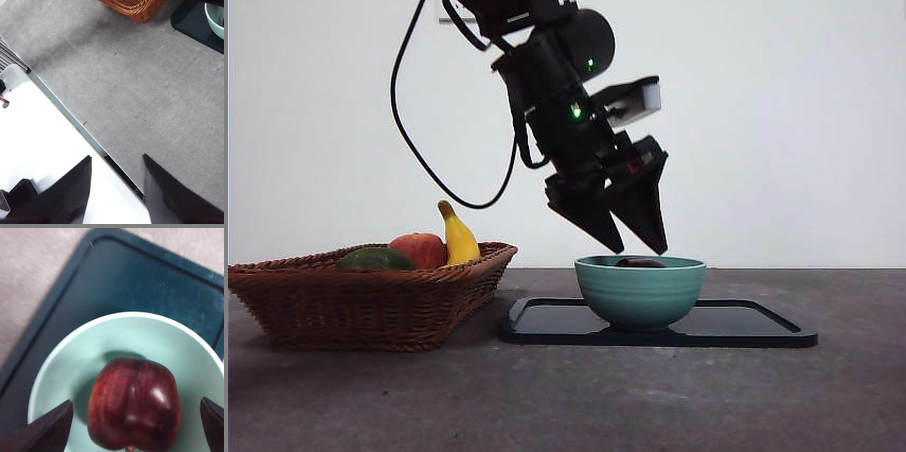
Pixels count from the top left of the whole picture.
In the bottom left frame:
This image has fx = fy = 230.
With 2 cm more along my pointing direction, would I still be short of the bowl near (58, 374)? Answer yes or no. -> Yes
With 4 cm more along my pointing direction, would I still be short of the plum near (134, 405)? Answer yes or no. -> No
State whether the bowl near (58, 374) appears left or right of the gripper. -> left
